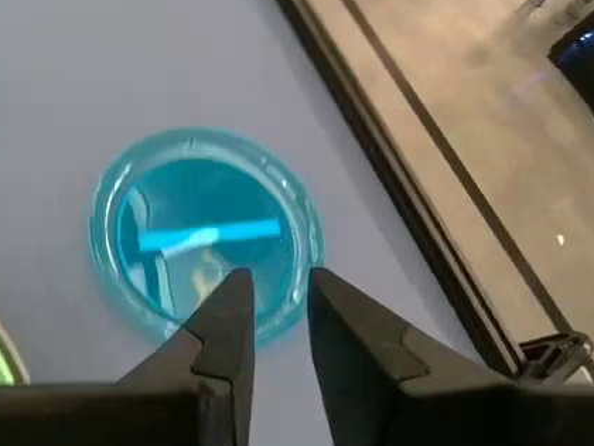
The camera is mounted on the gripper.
The translucent blue plate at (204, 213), left or right of the fingertips, and how much? (in centimetres) Answer in a sentence.
To line the gripper up with the translucent blue plate, it needs to move 3.3 cm left.
How far does the hand have to reach forward to get level with the translucent blue plate? (in centimetres) Answer in a sentence.
The remaining forward travel before the fingers are even with the translucent blue plate is 21.0 cm.
